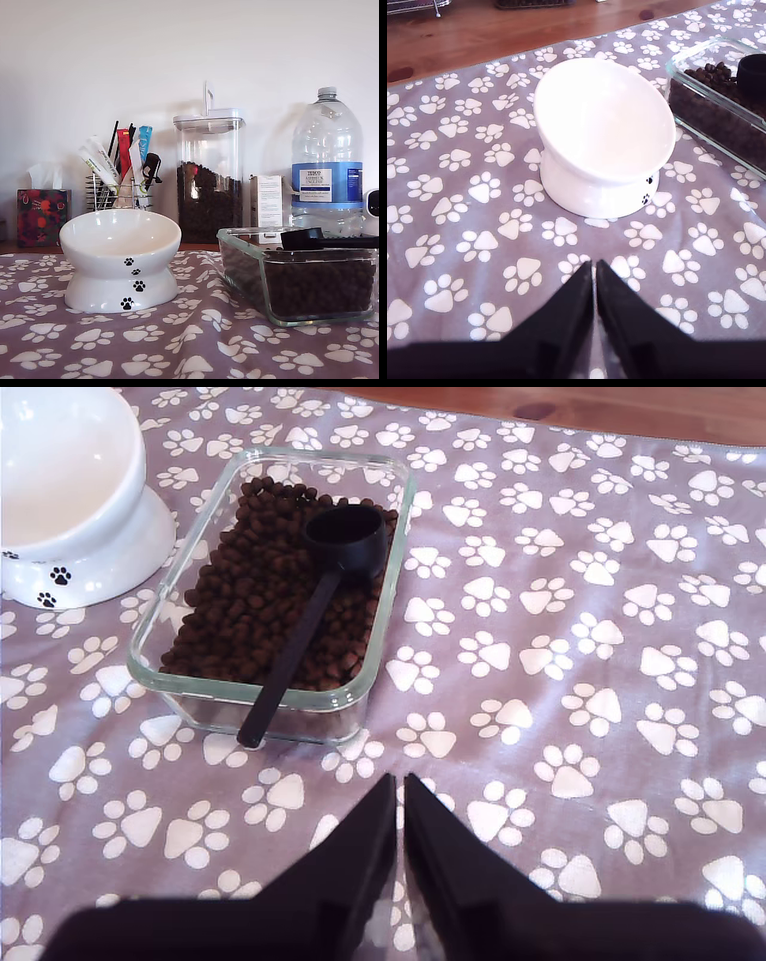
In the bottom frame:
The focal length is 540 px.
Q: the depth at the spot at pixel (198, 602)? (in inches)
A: 11.4
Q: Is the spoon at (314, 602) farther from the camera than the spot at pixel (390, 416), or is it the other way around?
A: spot at pixel (390, 416)
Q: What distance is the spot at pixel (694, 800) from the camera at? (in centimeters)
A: 26.9
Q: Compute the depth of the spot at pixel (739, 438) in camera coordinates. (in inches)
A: 18.0
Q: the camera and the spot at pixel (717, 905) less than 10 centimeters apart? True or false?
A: False
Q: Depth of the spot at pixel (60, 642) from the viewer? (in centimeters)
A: 33.4
